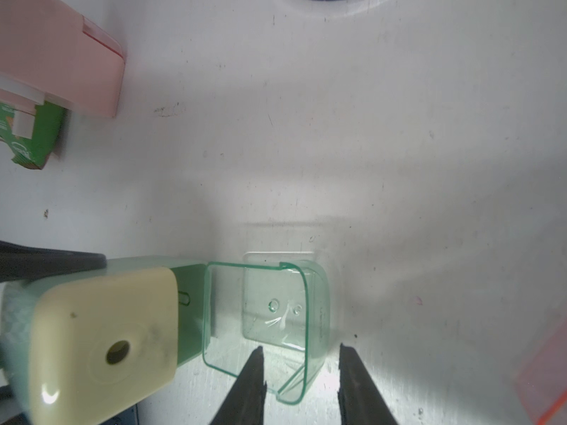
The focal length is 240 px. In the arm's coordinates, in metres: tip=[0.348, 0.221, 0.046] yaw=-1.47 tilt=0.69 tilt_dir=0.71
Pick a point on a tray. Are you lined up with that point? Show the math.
Tray: at (274, 294)
Spot straight below the gripper: (320, 328)
Error right in the image ~ -0.028 m
Error up in the image ~ 0.014 m
Image right, in the arm's axes = (cos(yaw), sin(yaw)) = (cos(-1.47), sin(-1.47)) = (0.101, -0.995)
Image up, in the arm's axes = (-sin(yaw), cos(yaw)) = (0.995, 0.101)
Move = error right * image right + error up * image up = -0.028 * (0.101, -0.995) + 0.014 * (0.995, 0.101) = (0.011, 0.029) m
Target = tip + move = (0.348, 0.221) + (0.011, 0.029) = (0.359, 0.250) m
Length of the move = sqrt(0.011**2 + 0.029**2) = 0.031 m
Lined up (within 0.02 m)? 0.031 >= 0.02, so no
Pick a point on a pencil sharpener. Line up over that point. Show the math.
Pencil sharpener: at (96, 342)
Spot straight below the gripper: (320, 328)
Error right in the image ~ -0.076 m
Error up in the image ~ 0.003 m
Image right, in the arm's axes = (cos(yaw), sin(yaw)) = (cos(-1.47), sin(-1.47)) = (0.101, -0.995)
Image up, in the arm's axes = (-sin(yaw), cos(yaw)) = (0.995, 0.101)
Move = error right * image right + error up * image up = -0.076 * (0.101, -0.995) + 0.003 * (0.995, 0.101) = (-0.005, 0.076) m
Target = tip + move = (0.348, 0.221) + (-0.005, 0.076) = (0.343, 0.297) m
Length of the move = sqrt((-0.005)**2 + 0.076**2) = 0.076 m
Lined up already (within 0.02 m)? 0.076 >= 0.02, so no
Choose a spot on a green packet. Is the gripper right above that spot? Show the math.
Green packet: at (26, 143)
Spot straight below the gripper: (320, 328)
Error right in the image ~ -0.276 m
Error up in the image ~ 0.125 m
Image right, in the arm's axes = (cos(yaw), sin(yaw)) = (cos(-1.47), sin(-1.47)) = (0.101, -0.995)
Image up, in the arm's axes = (-sin(yaw), cos(yaw)) = (0.995, 0.101)
Move = error right * image right + error up * image up = -0.276 * (0.101, -0.995) + 0.125 * (0.995, 0.101) = (0.096, 0.287) m
Target = tip + move = (0.348, 0.221) + (0.096, 0.287) = (0.444, 0.508) m
Length of the move = sqrt(0.096**2 + 0.287**2) = 0.303 m
Lined up (within 0.02 m)? 0.303 >= 0.02, so no
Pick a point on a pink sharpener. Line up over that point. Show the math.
Pink sharpener: at (38, 55)
Spot straight below the gripper: (320, 328)
Error right in the image ~ -0.188 m
Error up in the image ~ 0.163 m
Image right, in the arm's axes = (cos(yaw), sin(yaw)) = (cos(-1.47), sin(-1.47)) = (0.101, -0.995)
Image up, in the arm's axes = (-sin(yaw), cos(yaw)) = (0.995, 0.101)
Move = error right * image right + error up * image up = -0.188 * (0.101, -0.995) + 0.163 * (0.995, 0.101) = (0.143, 0.204) m
Target = tip + move = (0.348, 0.221) + (0.143, 0.204) = (0.491, 0.425) m
Length of the move = sqrt(0.143**2 + 0.204**2) = 0.249 m
Lined up already (within 0.02 m)? 0.249 >= 0.02, so no
